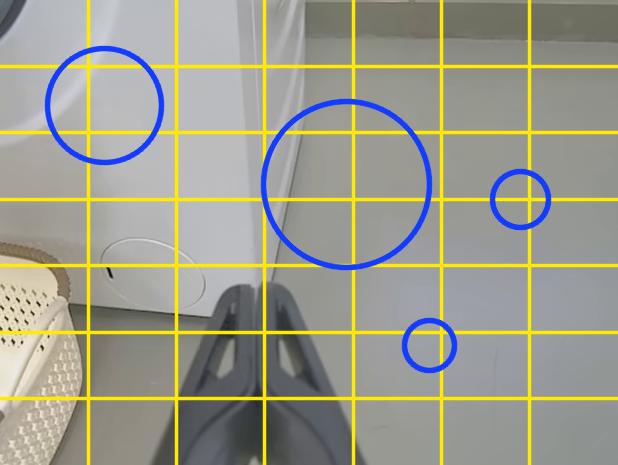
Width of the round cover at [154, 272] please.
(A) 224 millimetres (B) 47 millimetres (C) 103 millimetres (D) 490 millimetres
(C)
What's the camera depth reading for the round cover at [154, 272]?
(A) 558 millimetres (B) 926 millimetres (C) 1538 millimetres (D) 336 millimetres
(A)
